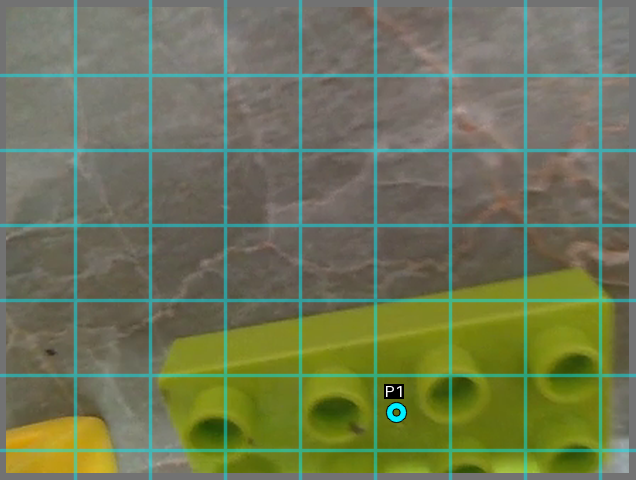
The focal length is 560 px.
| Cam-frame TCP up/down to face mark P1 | up |
